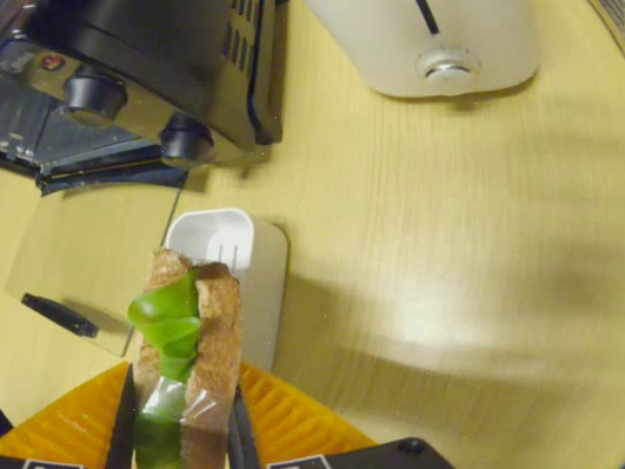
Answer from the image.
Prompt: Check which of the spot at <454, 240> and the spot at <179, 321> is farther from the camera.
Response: The spot at <454, 240>

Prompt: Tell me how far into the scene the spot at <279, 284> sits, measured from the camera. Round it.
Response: 0.21 metres

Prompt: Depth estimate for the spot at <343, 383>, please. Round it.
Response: 0.19 metres

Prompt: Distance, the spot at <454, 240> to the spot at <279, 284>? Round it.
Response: 0.10 metres

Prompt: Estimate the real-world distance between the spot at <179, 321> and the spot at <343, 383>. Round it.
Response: 0.12 metres

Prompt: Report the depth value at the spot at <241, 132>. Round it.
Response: 0.21 metres

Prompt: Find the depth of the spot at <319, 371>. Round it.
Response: 0.20 metres

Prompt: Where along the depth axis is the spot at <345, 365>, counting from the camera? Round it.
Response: 0.19 metres

